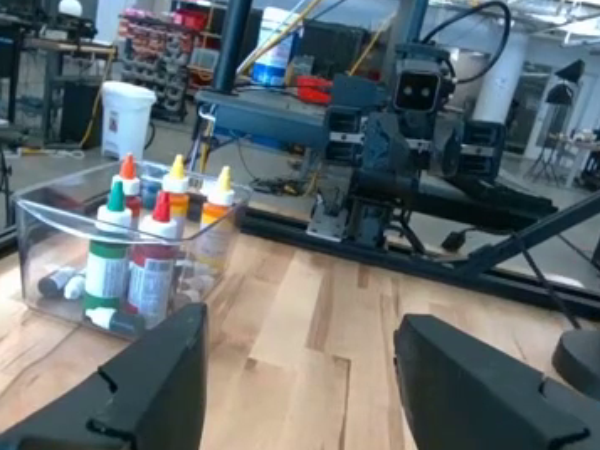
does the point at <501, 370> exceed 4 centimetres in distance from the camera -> yes
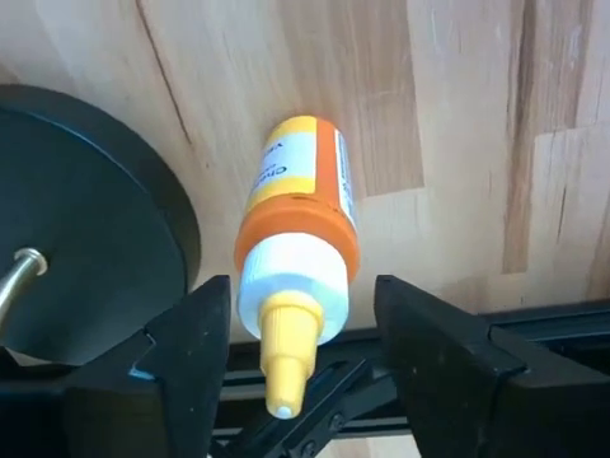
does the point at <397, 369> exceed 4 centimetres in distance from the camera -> yes
